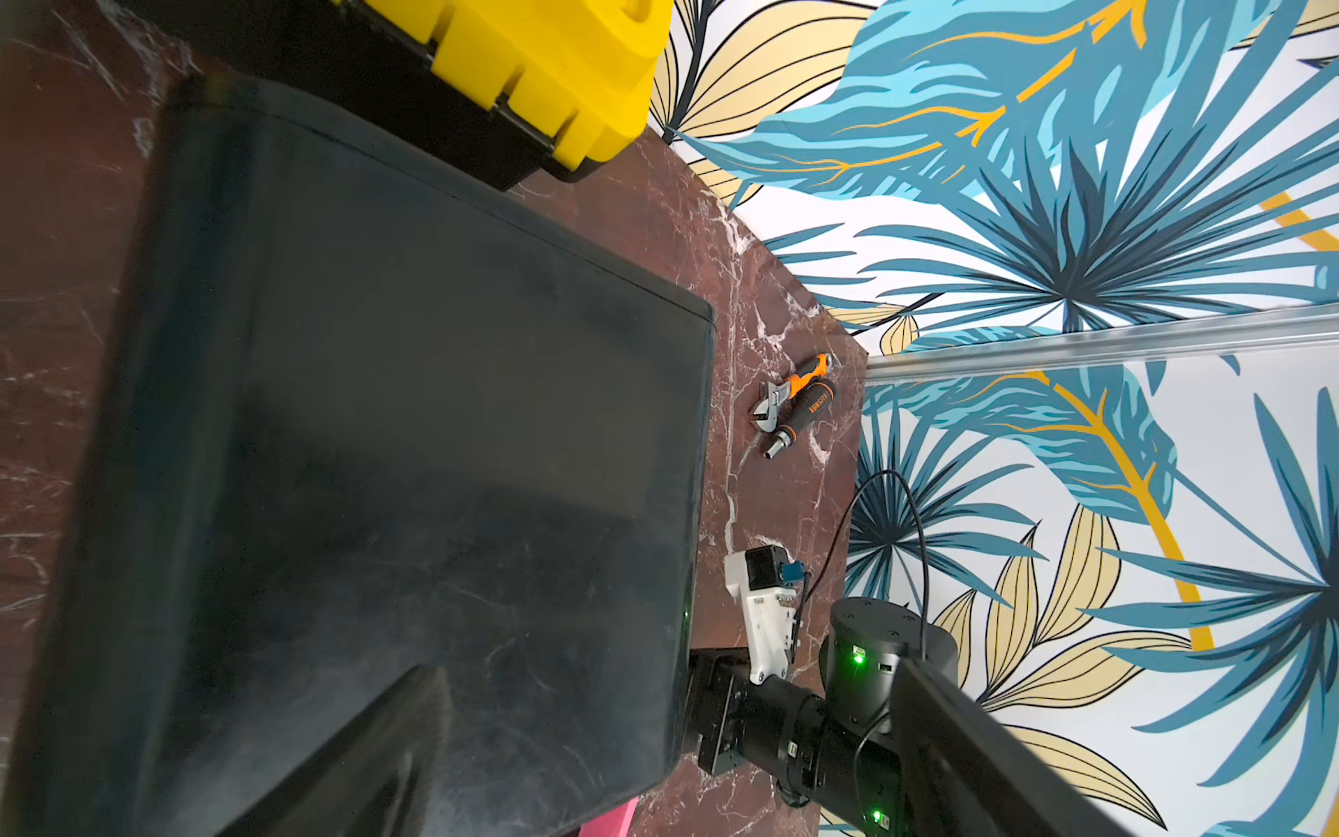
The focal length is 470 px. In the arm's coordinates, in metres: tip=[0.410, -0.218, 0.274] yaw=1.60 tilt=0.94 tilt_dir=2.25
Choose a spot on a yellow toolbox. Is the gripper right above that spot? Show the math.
Yellow toolbox: at (555, 62)
Spot straight below the gripper: (498, 602)
Error right in the image ≈ 0.034 m
Error up in the image ≈ 0.190 m
Image right, in the arm's axes = (cos(yaw), sin(yaw)) = (cos(1.60), sin(1.60)) = (-0.029, 1.000)
Image up, in the arm's axes = (-sin(yaw), cos(yaw)) = (-1.000, -0.029)
Move = error right × image right + error up × image up = 0.034 × (-0.029, 1.000) + 0.190 × (-1.000, -0.029) = (-0.191, 0.028) m
Target = tip + move = (0.410, -0.218) + (-0.191, 0.028) = (0.219, -0.190) m
Distance to move = √((-0.191)² + 0.028²) = 0.193 m
Lined up (within 0.02 m)? 0.193 ≥ 0.02, so no
